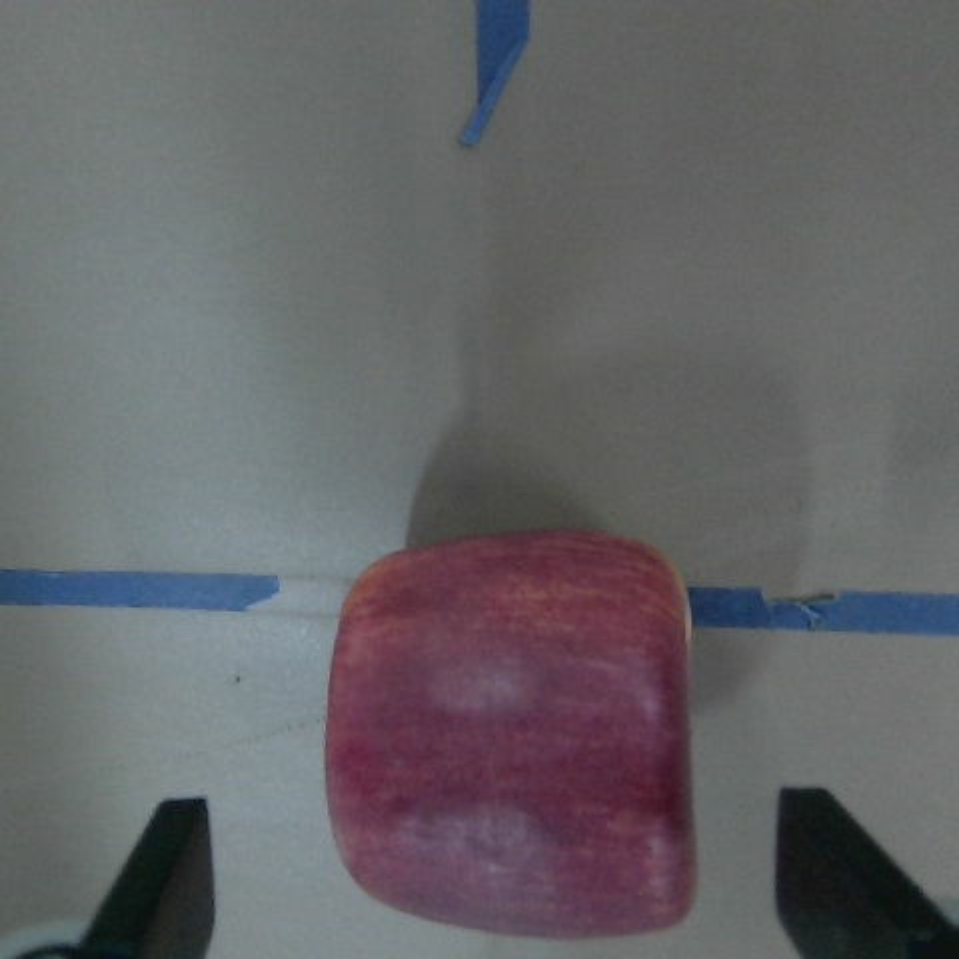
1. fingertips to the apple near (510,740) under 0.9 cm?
No.
